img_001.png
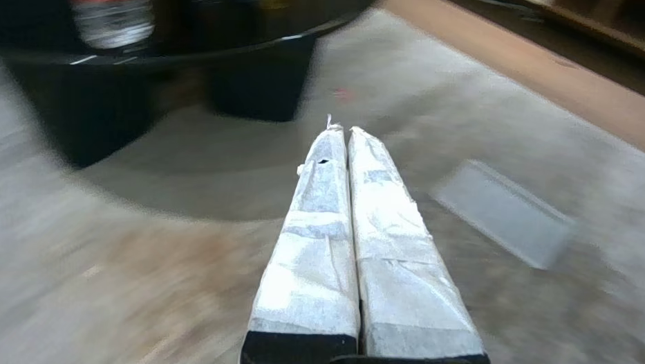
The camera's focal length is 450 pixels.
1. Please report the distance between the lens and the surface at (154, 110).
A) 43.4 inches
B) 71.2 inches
A) 43.4 inches
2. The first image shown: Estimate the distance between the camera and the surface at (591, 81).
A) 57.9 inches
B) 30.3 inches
A) 57.9 inches
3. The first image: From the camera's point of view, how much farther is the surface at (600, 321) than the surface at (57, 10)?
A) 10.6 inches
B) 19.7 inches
A) 10.6 inches
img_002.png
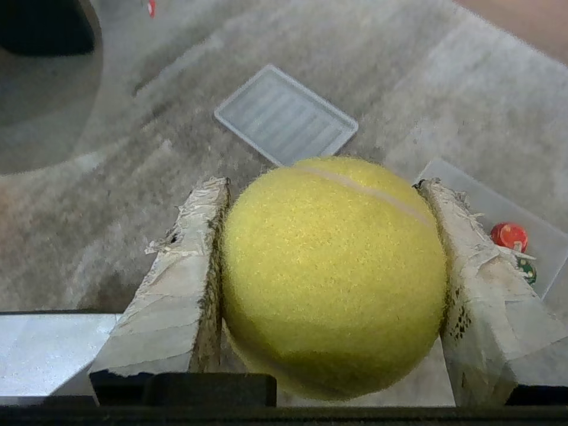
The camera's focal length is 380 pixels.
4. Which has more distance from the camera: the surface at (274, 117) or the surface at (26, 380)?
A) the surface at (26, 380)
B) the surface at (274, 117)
B) the surface at (274, 117)
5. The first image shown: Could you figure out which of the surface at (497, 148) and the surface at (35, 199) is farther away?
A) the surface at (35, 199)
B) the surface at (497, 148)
B) the surface at (497, 148)
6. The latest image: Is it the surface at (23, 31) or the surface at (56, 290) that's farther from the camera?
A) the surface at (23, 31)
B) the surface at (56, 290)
A) the surface at (23, 31)
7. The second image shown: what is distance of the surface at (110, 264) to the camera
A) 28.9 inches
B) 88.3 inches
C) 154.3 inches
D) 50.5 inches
A) 28.9 inches
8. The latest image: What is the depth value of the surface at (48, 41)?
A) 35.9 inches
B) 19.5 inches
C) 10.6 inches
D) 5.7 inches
A) 35.9 inches
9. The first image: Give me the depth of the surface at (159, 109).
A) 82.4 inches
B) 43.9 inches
B) 43.9 inches
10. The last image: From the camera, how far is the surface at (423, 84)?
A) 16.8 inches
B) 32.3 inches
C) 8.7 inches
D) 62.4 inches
B) 32.3 inches
